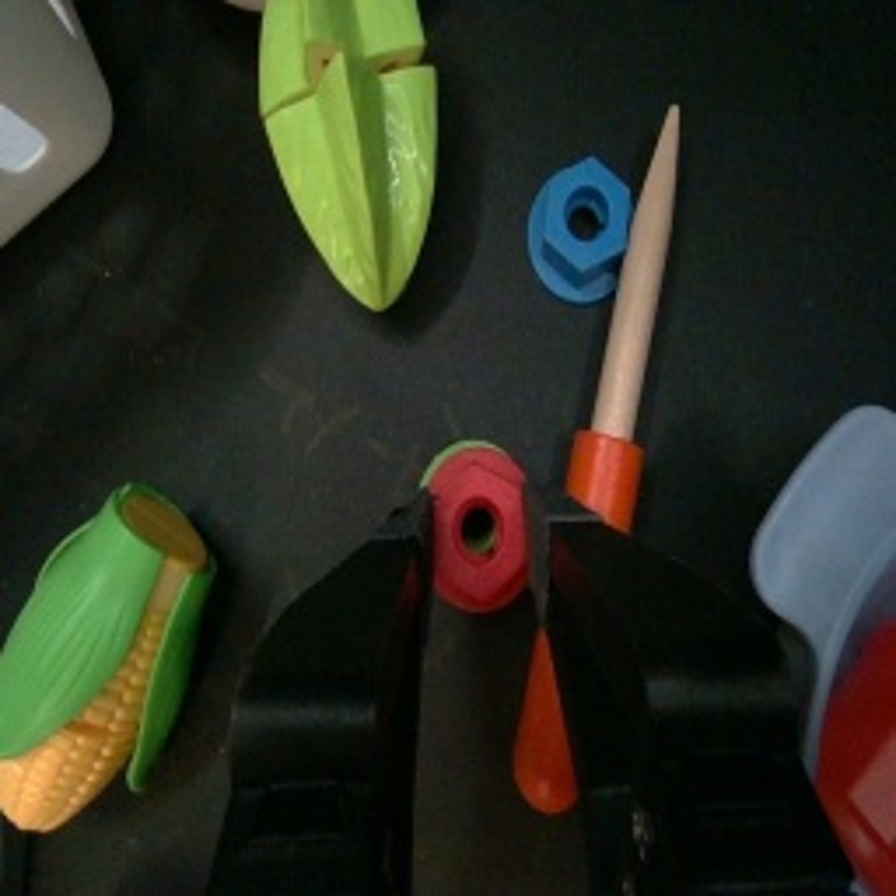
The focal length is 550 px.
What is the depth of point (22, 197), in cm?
18.1
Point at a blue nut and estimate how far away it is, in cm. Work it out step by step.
Pixel: (579, 218)
Endpoints: (530, 231), (628, 231)
Apparent size = 628 - 530 = 98 px
True size ~ 3.0 cm
Distance from the camera = focal length * true size / apparent size = 550 * 3.0 / 98 = 16.8 cm
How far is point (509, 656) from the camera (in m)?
0.161
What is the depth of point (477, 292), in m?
0.173
